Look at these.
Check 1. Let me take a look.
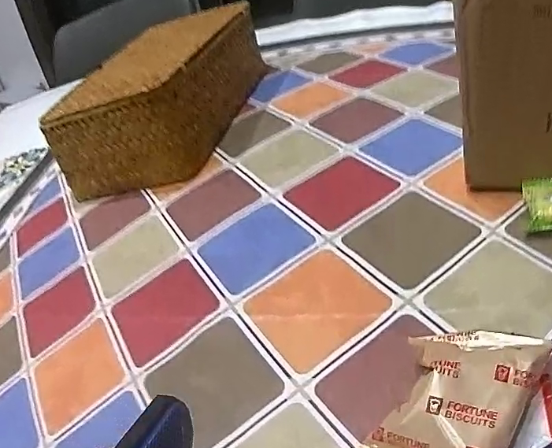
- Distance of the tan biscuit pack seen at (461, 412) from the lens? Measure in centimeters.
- 16 cm.
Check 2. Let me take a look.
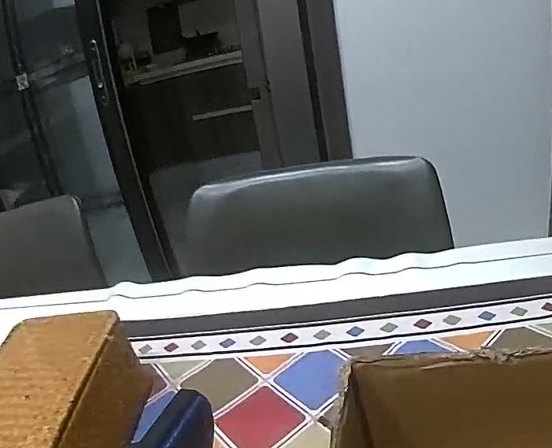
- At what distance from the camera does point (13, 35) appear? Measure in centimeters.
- 144 cm.
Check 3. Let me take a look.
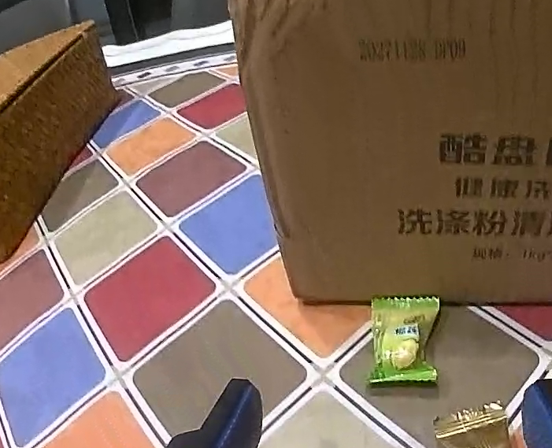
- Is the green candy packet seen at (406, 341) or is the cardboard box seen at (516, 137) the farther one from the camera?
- The green candy packet.
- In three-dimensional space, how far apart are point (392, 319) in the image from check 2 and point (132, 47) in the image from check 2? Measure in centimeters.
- 367 cm.
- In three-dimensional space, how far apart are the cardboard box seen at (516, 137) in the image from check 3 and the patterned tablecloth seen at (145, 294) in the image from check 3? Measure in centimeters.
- 21 cm.
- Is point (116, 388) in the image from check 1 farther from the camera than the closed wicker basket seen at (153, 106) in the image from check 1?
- No.
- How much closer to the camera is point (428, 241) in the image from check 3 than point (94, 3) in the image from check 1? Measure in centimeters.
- 156 cm.
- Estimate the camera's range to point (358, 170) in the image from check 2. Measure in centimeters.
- 66 cm.
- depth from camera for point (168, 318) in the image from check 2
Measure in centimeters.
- 61 cm.
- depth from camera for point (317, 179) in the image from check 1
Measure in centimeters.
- 37 cm.
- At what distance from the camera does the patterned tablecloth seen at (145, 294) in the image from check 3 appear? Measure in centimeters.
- 27 cm.
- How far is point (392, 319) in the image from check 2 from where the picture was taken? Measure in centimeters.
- 51 cm.
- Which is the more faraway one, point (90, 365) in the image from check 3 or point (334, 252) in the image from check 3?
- Point (90, 365) in the image from check 3.
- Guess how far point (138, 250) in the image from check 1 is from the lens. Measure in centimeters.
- 37 cm.
